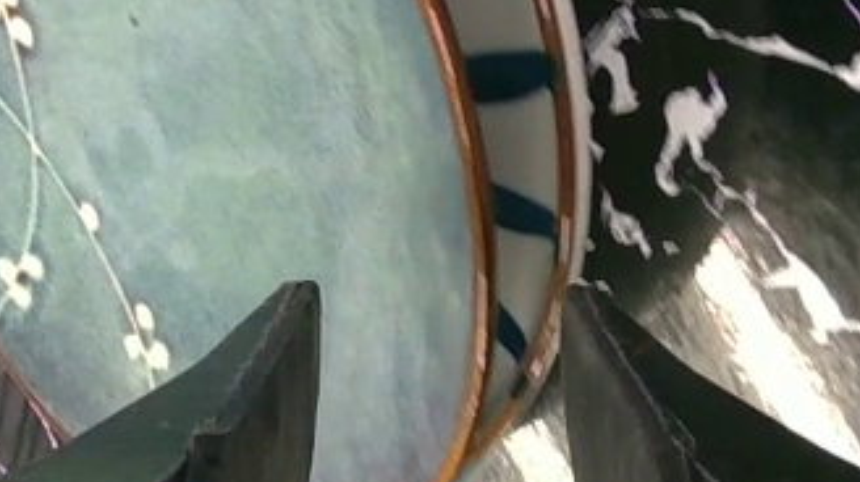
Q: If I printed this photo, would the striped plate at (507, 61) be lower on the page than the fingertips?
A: No.
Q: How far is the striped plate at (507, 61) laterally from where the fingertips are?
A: About 1.0 cm to the right, I think.
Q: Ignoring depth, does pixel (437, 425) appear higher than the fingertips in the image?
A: No.
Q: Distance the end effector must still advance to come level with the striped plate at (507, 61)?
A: Estimated 2.9 cm.
